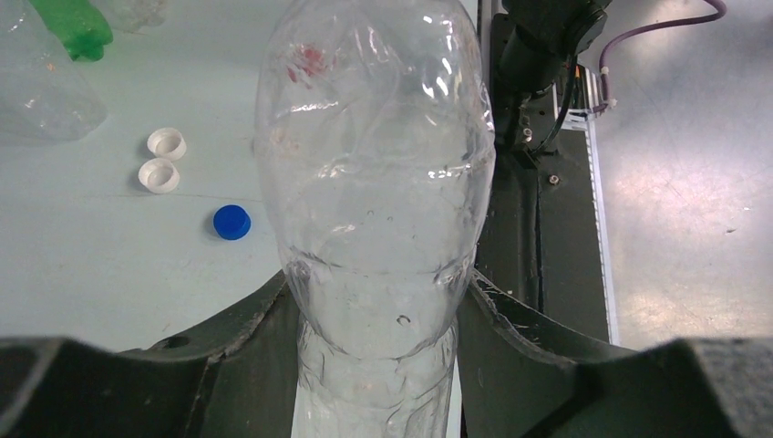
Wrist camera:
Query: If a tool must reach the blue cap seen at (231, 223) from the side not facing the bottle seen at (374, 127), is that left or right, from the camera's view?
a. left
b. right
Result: a
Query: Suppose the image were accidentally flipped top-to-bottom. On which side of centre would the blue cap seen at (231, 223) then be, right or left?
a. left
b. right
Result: a
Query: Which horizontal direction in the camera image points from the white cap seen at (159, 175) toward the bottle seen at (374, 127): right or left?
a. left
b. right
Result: b
